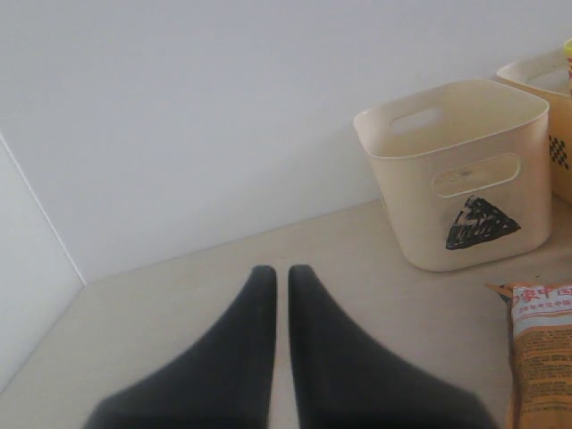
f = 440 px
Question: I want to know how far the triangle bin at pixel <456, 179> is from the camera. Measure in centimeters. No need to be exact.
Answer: The camera is 65 centimeters from the triangle bin at pixel <456, 179>.

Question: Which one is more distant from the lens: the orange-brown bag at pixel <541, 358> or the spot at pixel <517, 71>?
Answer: I think the spot at pixel <517, 71>.

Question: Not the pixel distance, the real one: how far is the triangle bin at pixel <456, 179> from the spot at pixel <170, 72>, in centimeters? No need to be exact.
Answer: I get 44 centimeters.

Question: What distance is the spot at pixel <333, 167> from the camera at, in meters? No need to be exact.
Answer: Approximately 0.68 meters.

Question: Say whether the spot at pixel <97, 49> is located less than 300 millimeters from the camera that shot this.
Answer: No.

